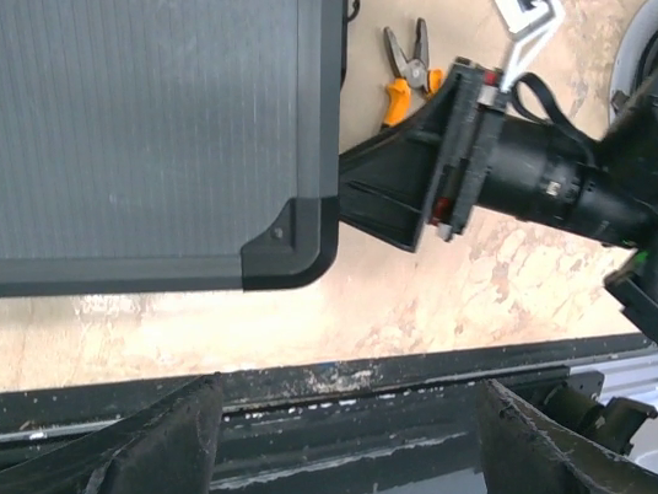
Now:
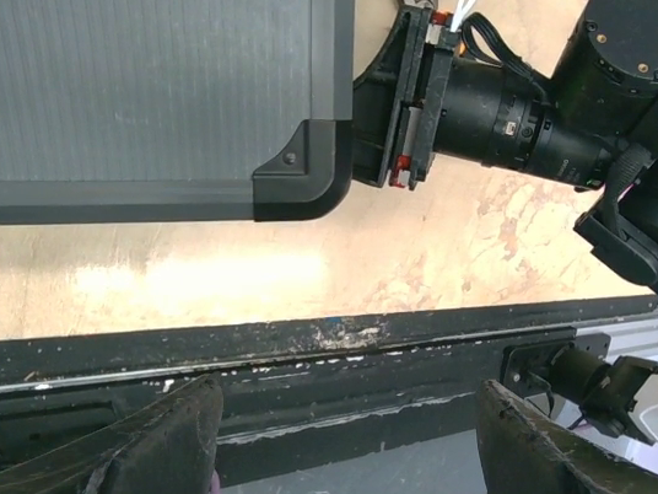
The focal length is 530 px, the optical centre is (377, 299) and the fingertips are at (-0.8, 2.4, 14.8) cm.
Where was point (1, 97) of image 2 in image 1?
[2, 184]
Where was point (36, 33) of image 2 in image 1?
[36, 125]
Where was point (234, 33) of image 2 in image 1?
[224, 121]
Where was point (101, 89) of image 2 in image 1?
[97, 174]
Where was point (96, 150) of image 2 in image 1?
[91, 229]
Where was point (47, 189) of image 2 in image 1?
[43, 267]
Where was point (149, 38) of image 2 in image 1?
[143, 128]
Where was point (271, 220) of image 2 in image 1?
[260, 289]
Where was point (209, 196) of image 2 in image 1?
[199, 269]
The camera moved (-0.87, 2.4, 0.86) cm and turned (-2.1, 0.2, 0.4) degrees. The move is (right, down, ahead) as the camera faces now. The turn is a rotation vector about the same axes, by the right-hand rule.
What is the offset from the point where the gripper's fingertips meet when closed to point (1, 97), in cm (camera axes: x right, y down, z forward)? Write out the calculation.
Same point in image 1: (2, 184)
Lens distortion: small
With the camera's turn undone = (2, 184) rotated by (2.1, -0.2, -0.4) degrees = (-5, 166)
Parallax in y = 166 - 97 = 69 px
Pixels from centre = 166 - 299 = -133 px
Depth = (focal length × move down - pixels from centre × move ahead) / parallax = (530 × 2.4 - (-133) × 0.86) / 69 = (1272 - (-114.38)) / 69 = 1386.38 / 69 = 20.1 cm
Right of the camera ≈ -14.5 cm
Down from the camera ≈ -7.7 cm
From the fingertips = (right, down, depth) - fingertips = (-14.5, -7.7, 20.1) - (-0.8, 2.4, 14.8) = (-13.7, -10.1, 5.3) cm
Between the fingers? no
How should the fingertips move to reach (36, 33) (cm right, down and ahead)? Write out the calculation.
Same point in image 1: (36, 125)
Lens distortion: small
With the camera's turn undone = (36, 125) rotated by (2.1, -0.2, -0.4) degrees = (28, 105)
Parallax in y = 105 - 33 = 72 px
Pixels from centre = 105 - 299 = -194 px
Depth = (focal length × move down - pixels from centre × move ahead) / parallax = (530 × 2.4 - (-194) × 0.86) / 72 = (1272 - (-166.84)) / 72 = 1438.84 / 72 = 20.0 cm
Right of the camera ≈ -13.1 cm
Down from the camera ≈ -10.2 cm
From the fingertips = (right, down, depth) - fingertips = (-13.1, -10.2, 20.0) - (-0.8, 2.4, 14.8) = (-12.3, -12.6, 5.2) cm
Between the fingers? no
